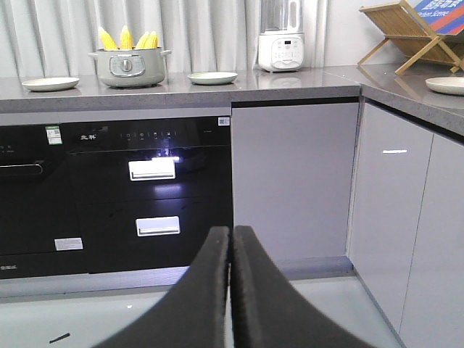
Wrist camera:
If the wooden rack at (402, 25) were slid sideways to the farther side edge of the photo, which edge would it reach, right or left?
Answer:
left
Which way should the plate at (48, 83) slide to get closer to the centre of the photo, right or left?
Answer:
right
